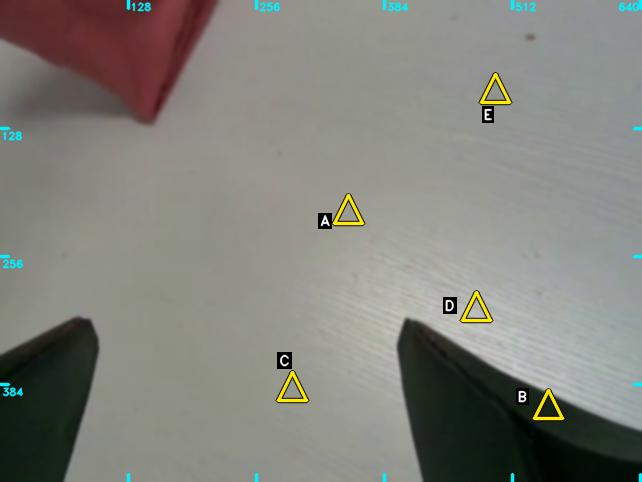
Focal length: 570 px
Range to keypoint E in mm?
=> about 393 mm
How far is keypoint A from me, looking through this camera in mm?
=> about 385 mm
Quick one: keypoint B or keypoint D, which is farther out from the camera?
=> keypoint D
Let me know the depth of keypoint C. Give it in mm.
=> about 347 mm
